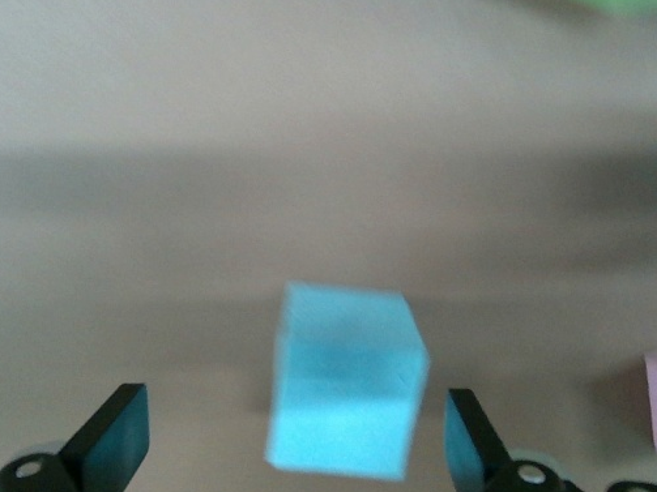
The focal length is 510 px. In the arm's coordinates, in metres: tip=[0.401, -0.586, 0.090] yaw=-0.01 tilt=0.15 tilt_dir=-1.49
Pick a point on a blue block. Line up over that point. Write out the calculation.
Blue block: at (345, 380)
Spot straight below the gripper: (302, 355)
Offset right in the picture ≈ 0.017 m
Offset up in the picture ≈ -0.012 m
Picture right, in the arm's axes = (cos(yaw), sin(yaw)) = (cos(-0.01), sin(-0.01)) = (1.000, -0.010)
Picture up, in the arm's axes = (-sin(yaw), cos(yaw)) = (0.010, 1.000)
Move = offset right * picture right + offset up * picture up = 0.017 * (1.000, -0.010) + (-0.012) * (0.010, 1.000) = (0.017, -0.012) m
Goal = tip + move = (0.401, -0.586) + (0.017, -0.012) = (0.418, -0.598) m
Length of the move = sqrt(0.017^2 + (-0.012)^2) = 0.021 m
Already lined up (within 0.02 m)? 0.021 >= 0.02, so no
